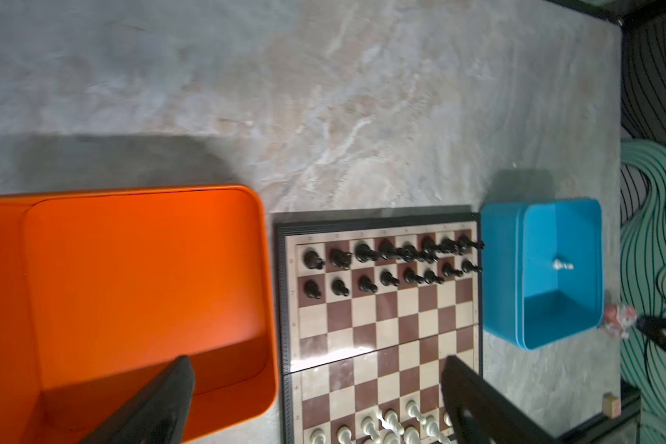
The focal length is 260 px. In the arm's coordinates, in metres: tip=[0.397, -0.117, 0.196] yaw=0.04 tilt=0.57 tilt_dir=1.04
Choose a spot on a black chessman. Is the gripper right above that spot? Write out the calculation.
Black chessman: at (312, 261)
Where the gripper would land: (255, 273)
Offset right in the picture ≈ 0.054 m
Offset up in the picture ≈ 0.012 m
Picture right, in the arm's axes = (cos(yaw), sin(yaw)) = (cos(0.04), sin(0.04)) = (0.999, 0.040)
Picture up, in the arm's axes = (-sin(yaw), cos(yaw)) = (-0.040, 0.999)
Move = offset right * picture right + offset up * picture up = 0.054 * (0.999, 0.040) + 0.012 * (-0.040, 0.999) = (0.053, 0.014) m
Goal = tip + move = (0.397, -0.117) + (0.053, 0.014) = (0.450, -0.103) m
Length of the move = sqrt(0.053^2 + 0.014^2) = 0.055 m
Lined up (within 0.02 m)? 0.055 >= 0.02, so no
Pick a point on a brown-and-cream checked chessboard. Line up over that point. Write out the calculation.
Brown-and-cream checked chessboard: at (366, 346)
Where the gripper would land: (255, 273)
Offset right in the picture ≈ 0.126 m
Offset up in the picture ≈ -0.086 m
Picture right, in the arm's axes = (cos(yaw), sin(yaw)) = (cos(0.04), sin(0.04)) = (0.999, 0.040)
Picture up, in the arm's axes = (-sin(yaw), cos(yaw)) = (-0.040, 0.999)
Move = offset right * picture right + offset up * picture up = 0.126 * (0.999, 0.040) + (-0.086) * (-0.040, 0.999) = (0.129, -0.081) m
Goal = tip + move = (0.397, -0.117) + (0.129, -0.081) = (0.526, -0.198) m
Length of the move = sqrt(0.129^2 + (-0.081)^2) = 0.152 m
Lined up to begin with (within 0.02 m)? 0.152 >= 0.02, so no
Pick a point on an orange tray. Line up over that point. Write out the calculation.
Orange tray: at (107, 282)
Where the gripper would land: (255, 273)
Offset right in the picture ≈ -0.125 m
Offset up in the picture ≈ 0.001 m
Picture right, in the arm's axes = (cos(yaw), sin(yaw)) = (cos(0.04), sin(0.04)) = (0.999, 0.040)
Picture up, in the arm's axes = (-sin(yaw), cos(yaw)) = (-0.040, 0.999)
Move = offset right * picture right + offset up * picture up = -0.125 * (0.999, 0.040) + 0.001 * (-0.040, 0.999) = (-0.125, -0.004) m
Goal = tip + move = (0.397, -0.117) + (-0.125, -0.004) = (0.272, -0.121) m
Length of the move = sqrt((-0.125)^2 + (-0.004)^2) = 0.125 m
Lined up to begin with (within 0.02 m)? 0.125 >= 0.02, so no
